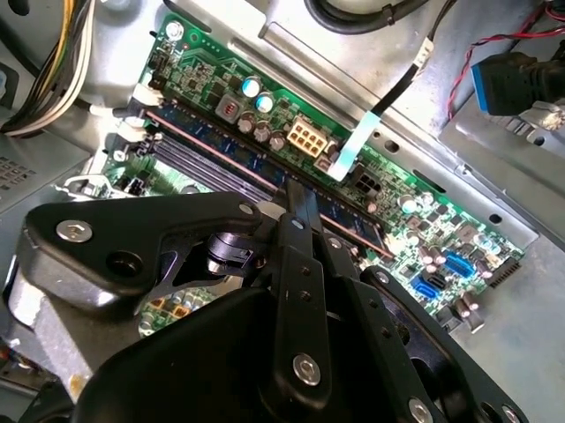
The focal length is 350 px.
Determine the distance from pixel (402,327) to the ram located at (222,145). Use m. Around 0.11 metres
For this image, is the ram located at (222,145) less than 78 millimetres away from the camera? Nope
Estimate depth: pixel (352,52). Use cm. Around 18 centimetres
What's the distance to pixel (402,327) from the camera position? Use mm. Around 105 millimetres
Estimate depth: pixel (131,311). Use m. Around 0.07 metres
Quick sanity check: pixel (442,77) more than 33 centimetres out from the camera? Nope
